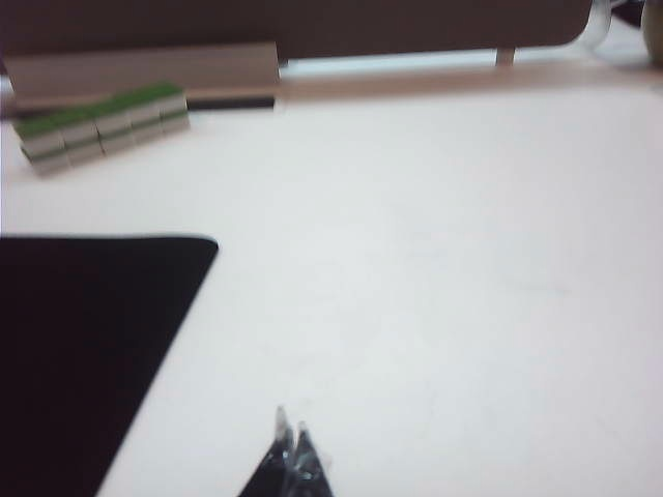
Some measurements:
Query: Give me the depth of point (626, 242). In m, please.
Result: 0.333 m
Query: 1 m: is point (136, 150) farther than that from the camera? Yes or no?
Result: no
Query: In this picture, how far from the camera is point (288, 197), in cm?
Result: 40.6 cm
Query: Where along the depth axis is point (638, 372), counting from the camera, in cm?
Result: 24.5 cm
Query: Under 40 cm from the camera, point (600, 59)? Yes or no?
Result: no
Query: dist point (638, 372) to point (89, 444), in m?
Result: 0.274 m
